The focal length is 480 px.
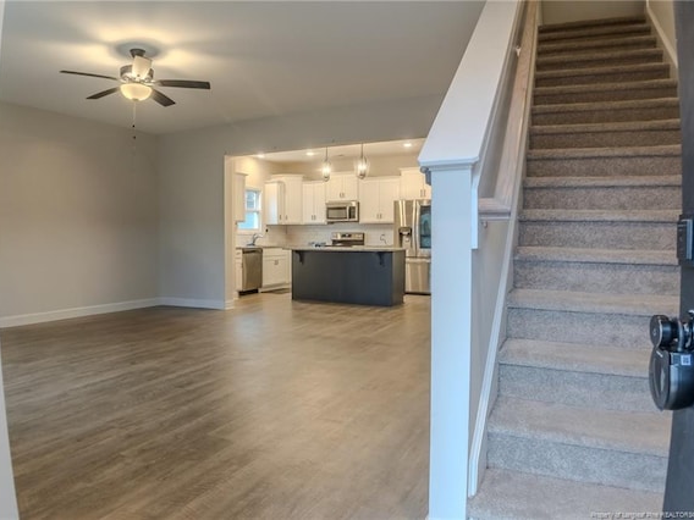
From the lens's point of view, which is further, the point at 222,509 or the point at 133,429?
the point at 133,429

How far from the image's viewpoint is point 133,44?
3966 millimetres

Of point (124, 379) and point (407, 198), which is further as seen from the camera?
point (407, 198)

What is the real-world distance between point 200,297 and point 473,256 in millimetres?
6400

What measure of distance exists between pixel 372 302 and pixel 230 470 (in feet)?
18.1

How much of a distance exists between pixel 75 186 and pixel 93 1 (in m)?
3.79

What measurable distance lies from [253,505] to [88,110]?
5867mm

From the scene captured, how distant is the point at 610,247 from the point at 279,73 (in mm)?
3551

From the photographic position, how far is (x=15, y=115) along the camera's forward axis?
5667 mm

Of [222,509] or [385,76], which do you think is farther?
[385,76]

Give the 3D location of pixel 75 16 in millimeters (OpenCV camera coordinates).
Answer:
(-1976, -1771, 3436)

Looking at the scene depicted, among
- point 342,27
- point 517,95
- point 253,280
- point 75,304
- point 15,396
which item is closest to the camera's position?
point 517,95

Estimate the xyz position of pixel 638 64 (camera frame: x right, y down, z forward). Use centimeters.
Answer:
(241, -163, 408)

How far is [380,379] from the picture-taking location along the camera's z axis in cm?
354

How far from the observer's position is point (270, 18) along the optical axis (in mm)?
3565

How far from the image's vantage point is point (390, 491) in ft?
6.43

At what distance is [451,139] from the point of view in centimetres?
154

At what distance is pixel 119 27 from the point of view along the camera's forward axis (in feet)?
12.0

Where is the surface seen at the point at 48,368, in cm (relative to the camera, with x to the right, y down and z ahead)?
(-242, 88, 383)

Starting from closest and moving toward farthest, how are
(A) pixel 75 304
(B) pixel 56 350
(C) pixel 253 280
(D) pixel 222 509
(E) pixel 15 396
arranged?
(D) pixel 222 509 → (E) pixel 15 396 → (B) pixel 56 350 → (A) pixel 75 304 → (C) pixel 253 280

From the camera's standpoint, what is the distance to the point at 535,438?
1720mm

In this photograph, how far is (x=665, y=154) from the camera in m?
2.82

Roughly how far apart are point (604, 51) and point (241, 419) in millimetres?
4295
